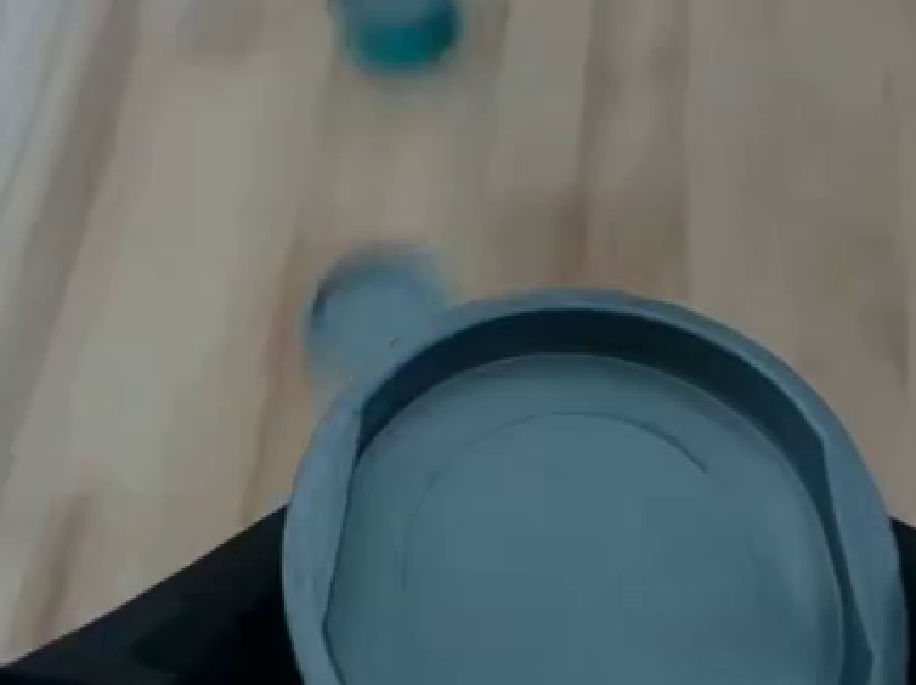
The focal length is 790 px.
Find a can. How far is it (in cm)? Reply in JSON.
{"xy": [591, 591], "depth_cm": 9.1}
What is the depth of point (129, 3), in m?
0.444
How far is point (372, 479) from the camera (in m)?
0.094
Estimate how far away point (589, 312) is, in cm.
9.7
